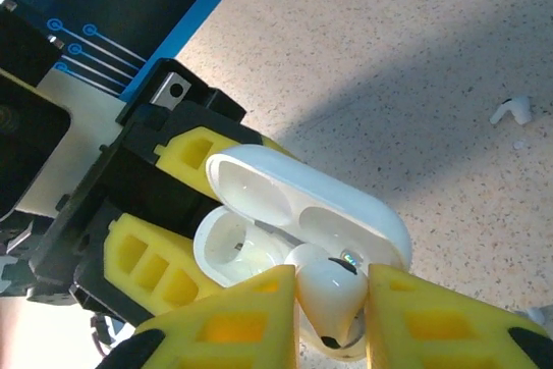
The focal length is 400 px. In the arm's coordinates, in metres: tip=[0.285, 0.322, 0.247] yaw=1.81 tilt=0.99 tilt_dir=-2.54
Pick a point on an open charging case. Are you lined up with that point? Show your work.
Open charging case: at (307, 209)
Spot straight below the gripper: (333, 286)
Offset right in the image ≈ -0.005 m
Offset up in the image ≈ 0.018 m
Image right, in the arm's axes = (cos(yaw), sin(yaw)) = (cos(1.81), sin(1.81)) = (-0.237, 0.972)
Image up, in the arm's axes = (-sin(yaw), cos(yaw)) = (-0.972, -0.237)
Move = offset right * image right + offset up * image up = -0.005 * (-0.237, 0.972) + 0.018 * (-0.972, -0.237) = (-0.016, -0.009) m
Goal = tip + move = (0.285, 0.322) + (-0.016, -0.009) = (0.269, 0.313) m
Distance to move = sqrt((-0.016)^2 + (-0.009)^2) = 0.018 m
Lined up (within 0.02 m)? 0.018 < 0.02, so yes
